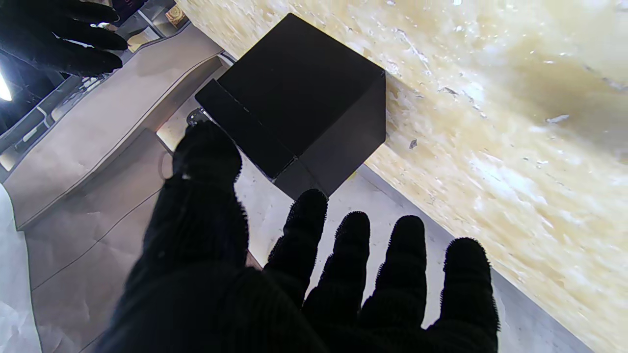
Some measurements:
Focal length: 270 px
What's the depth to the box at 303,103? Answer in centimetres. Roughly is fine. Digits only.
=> 26
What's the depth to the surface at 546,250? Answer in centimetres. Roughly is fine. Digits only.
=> 28
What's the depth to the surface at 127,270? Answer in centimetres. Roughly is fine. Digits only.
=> 63
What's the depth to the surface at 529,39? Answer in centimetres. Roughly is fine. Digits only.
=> 14
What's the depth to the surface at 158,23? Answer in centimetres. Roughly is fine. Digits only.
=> 96
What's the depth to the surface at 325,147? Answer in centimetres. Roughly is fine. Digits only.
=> 27
